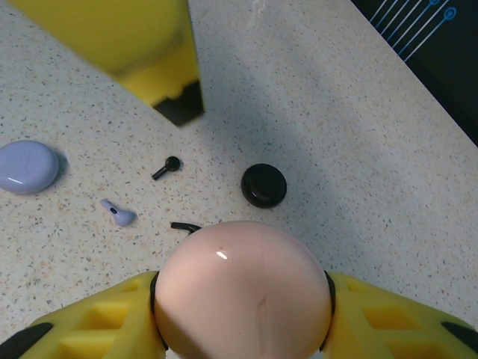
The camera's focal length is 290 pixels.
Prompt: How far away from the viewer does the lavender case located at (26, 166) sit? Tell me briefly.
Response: The camera sees the lavender case located at (26, 166) at a depth of 24.6 cm.

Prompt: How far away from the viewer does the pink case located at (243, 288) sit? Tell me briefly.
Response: The camera sees the pink case located at (243, 288) at a depth of 6.9 cm.

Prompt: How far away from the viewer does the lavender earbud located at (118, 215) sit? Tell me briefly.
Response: The camera sees the lavender earbud located at (118, 215) at a depth of 25.5 cm.

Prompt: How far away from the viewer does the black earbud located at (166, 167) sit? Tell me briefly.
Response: The camera sees the black earbud located at (166, 167) at a depth of 29.3 cm.

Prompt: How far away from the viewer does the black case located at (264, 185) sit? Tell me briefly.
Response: The camera sees the black case located at (264, 185) at a depth of 30.1 cm.

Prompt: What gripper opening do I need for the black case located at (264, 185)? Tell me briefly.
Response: The estimated width of the black case located at (264, 185) is 4.8 cm.

